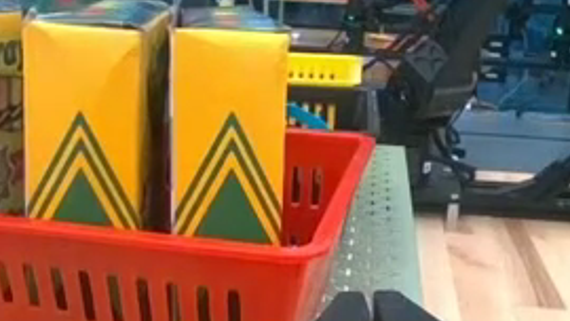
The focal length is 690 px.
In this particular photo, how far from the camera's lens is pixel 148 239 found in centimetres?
14.9

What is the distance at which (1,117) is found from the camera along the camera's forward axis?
19.5 cm

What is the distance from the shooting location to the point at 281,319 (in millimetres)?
154

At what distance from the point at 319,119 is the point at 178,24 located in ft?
0.69

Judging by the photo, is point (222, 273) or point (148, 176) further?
point (148, 176)

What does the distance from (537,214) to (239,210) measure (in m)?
0.67

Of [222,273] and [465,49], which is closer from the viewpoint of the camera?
[222,273]

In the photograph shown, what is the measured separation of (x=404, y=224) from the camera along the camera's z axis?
1.082ft

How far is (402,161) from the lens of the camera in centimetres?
44.4

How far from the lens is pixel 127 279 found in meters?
0.16

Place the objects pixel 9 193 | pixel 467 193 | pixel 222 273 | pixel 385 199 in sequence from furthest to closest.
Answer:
1. pixel 467 193
2. pixel 385 199
3. pixel 9 193
4. pixel 222 273

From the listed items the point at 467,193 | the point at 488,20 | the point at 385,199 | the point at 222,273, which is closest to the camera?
the point at 222,273

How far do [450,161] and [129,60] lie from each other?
649 mm

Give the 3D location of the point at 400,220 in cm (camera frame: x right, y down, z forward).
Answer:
(5.7, 3.0, 33.6)

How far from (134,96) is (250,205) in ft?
0.12

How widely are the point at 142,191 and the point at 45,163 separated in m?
0.02

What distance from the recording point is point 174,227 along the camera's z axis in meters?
0.17

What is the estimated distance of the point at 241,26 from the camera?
16.1 cm

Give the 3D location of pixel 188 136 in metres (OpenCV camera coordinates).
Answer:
(-0.022, -0.005, 0.161)

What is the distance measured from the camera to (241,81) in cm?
15.6

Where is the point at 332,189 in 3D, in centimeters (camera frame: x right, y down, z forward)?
(1.7, 1.0, 24.8)

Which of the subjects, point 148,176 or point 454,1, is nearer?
point 148,176

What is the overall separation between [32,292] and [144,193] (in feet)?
0.12
